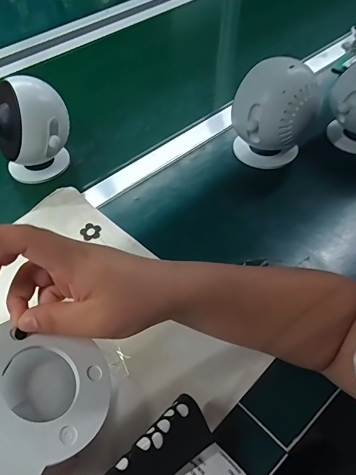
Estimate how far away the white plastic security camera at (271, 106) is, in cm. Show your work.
Endpoints: (274, 56), (274, 169)
Physical size ≈ 15.5 cm
Size in pixels = 169 − 56 = 113 px
Focal length ≈ 380 px
Depth = focal length × physical size / size in pixels = 380 × 15.5 / 113 = 52.1 cm
